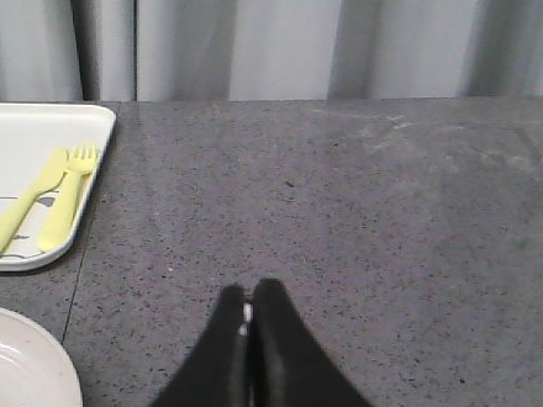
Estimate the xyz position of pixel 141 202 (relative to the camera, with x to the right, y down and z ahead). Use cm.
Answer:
(-11.1, -0.1, 51.6)

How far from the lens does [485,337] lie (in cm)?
40.9

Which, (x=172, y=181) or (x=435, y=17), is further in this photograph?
(x=435, y=17)

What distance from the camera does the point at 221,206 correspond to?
0.520 m

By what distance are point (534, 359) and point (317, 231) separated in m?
0.178

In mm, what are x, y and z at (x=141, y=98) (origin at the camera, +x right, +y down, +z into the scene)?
(-153, -124, 701)

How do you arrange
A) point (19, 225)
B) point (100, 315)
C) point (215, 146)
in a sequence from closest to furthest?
1. point (100, 315)
2. point (19, 225)
3. point (215, 146)

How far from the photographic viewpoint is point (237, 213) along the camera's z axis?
20.11 inches

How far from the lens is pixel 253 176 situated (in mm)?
565

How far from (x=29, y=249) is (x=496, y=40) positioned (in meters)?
0.589

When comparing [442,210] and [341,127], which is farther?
[341,127]

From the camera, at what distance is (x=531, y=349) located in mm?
402

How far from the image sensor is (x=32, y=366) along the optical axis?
1.151ft

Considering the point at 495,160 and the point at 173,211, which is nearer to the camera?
the point at 173,211

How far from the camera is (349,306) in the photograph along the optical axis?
42.5 cm

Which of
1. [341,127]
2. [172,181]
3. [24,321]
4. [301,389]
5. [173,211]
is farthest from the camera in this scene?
[341,127]

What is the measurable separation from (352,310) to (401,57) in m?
0.412

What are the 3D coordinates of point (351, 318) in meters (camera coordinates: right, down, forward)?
(0.053, 0.076, 0.415)

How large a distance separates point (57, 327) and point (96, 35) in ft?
1.270

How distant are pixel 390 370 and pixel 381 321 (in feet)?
0.138

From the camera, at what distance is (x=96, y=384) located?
0.359 metres

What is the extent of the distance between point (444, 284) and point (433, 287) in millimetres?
10

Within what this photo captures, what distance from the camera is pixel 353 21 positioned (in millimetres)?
693
